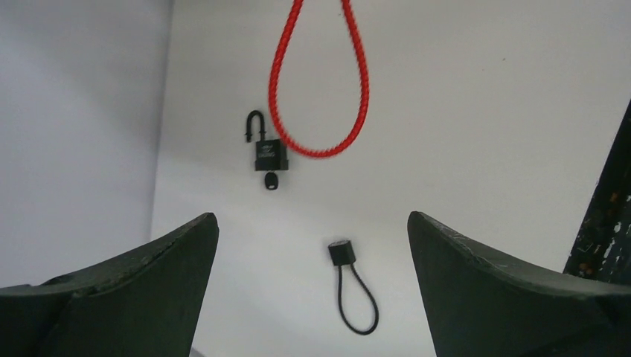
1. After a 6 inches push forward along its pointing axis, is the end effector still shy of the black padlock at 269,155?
yes
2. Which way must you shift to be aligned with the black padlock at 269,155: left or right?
left
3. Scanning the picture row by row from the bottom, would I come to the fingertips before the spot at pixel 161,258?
no
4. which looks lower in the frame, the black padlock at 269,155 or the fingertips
the fingertips
